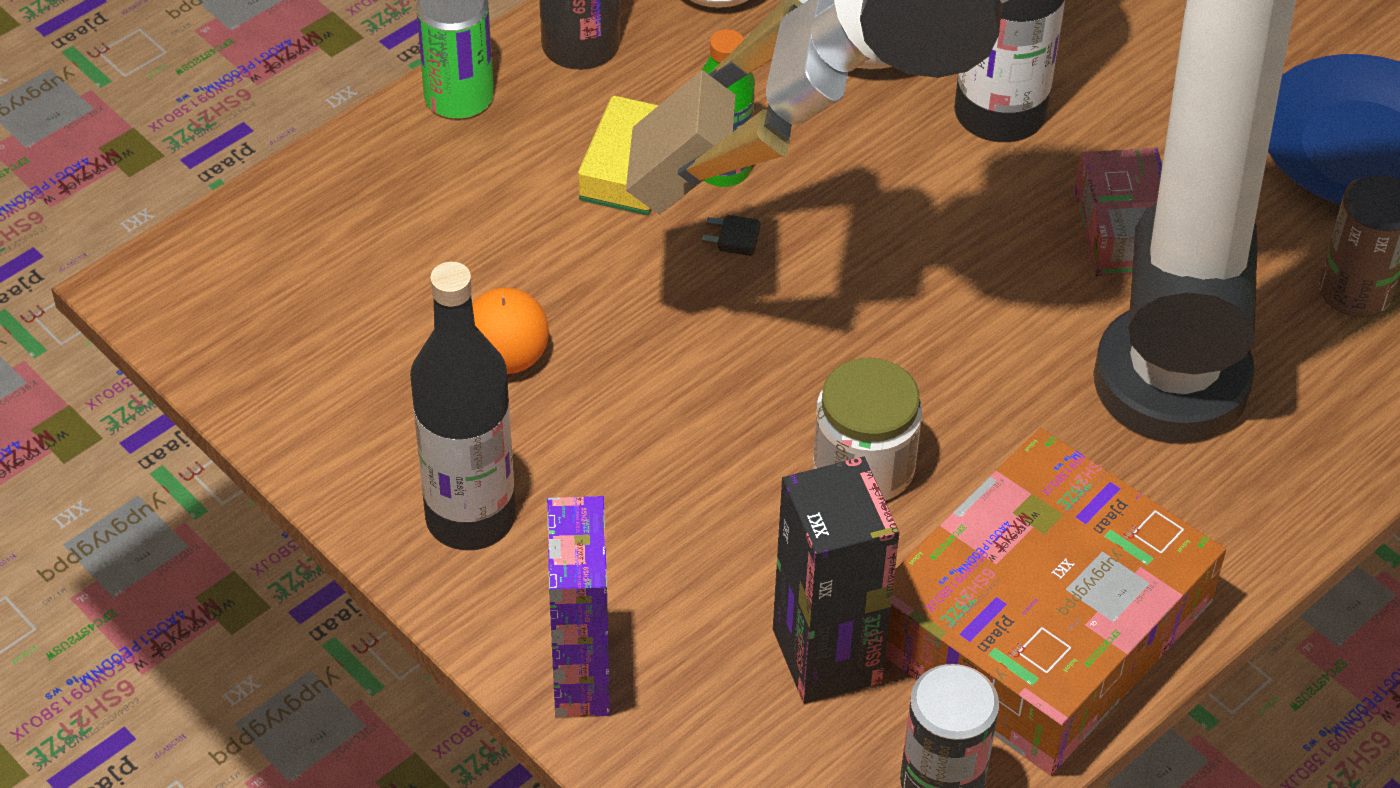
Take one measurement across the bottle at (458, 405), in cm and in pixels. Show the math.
True size ≈ 7.4 cm
Opposite edges: (414, 410), (508, 401)
Apparent size = √((508 − 414)² + (410 − 401)²) = 94 px
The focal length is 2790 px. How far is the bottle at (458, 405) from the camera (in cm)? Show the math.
Depth = focal length × true size ÷ apparent size = 2790 × 7.4 ÷ 94 = 219.6 cm
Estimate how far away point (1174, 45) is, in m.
2.703
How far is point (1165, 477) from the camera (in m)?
2.373
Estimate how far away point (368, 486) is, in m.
2.354
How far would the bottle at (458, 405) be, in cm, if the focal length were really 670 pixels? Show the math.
Depth = focal length × true size ÷ apparent size = 670 × 7.4 ÷ 94 = 52.7 cm
